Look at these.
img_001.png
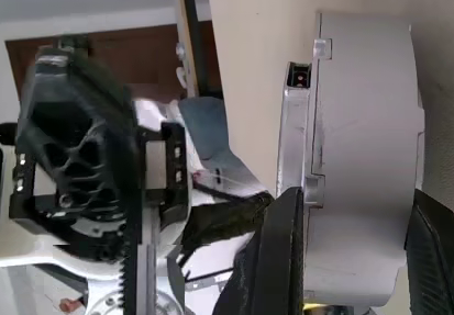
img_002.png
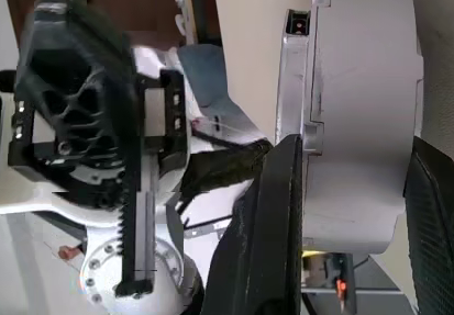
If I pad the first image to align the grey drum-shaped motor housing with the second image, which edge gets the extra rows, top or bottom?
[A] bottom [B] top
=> [A] bottom
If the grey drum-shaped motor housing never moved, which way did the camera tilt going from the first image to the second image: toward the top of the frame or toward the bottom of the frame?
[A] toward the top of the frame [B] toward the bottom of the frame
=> [B] toward the bottom of the frame
